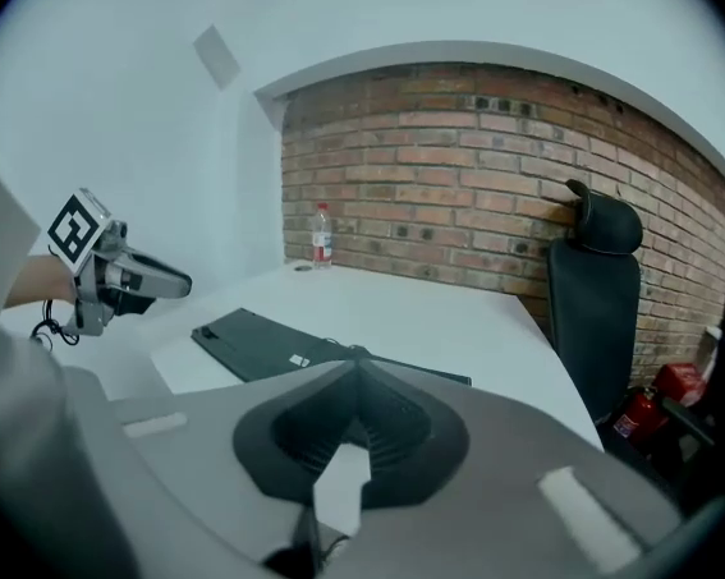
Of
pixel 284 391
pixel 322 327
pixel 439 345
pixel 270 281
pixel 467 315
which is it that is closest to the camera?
pixel 284 391

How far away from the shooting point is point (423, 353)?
12.13 inches

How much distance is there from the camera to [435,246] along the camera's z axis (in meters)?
0.564

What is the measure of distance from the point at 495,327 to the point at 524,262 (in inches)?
10.85

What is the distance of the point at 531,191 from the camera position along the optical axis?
0.401 metres

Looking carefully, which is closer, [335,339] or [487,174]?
[335,339]

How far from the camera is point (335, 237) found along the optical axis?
0.683 m

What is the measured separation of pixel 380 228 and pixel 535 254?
48.8 centimetres

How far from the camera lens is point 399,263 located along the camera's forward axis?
0.628 metres

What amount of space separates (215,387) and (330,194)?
25.08 inches

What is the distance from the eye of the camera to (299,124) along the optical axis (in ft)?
1.868

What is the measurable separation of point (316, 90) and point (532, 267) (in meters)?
0.962

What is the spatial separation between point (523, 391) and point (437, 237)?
1.489 feet

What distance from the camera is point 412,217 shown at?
0.561 m

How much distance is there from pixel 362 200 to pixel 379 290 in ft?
1.017

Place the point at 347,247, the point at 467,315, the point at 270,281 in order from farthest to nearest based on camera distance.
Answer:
1. the point at 347,247
2. the point at 270,281
3. the point at 467,315

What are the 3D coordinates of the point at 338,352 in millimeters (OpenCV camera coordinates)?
(-35, 92, 278)

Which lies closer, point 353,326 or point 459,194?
point 353,326

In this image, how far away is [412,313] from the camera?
425 millimetres

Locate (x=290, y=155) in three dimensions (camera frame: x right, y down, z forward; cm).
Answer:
(-28.5, -52.6, 63.1)

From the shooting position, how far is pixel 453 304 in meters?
0.463

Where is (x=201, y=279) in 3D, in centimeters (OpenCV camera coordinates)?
(-53.6, -2.2, 53.4)
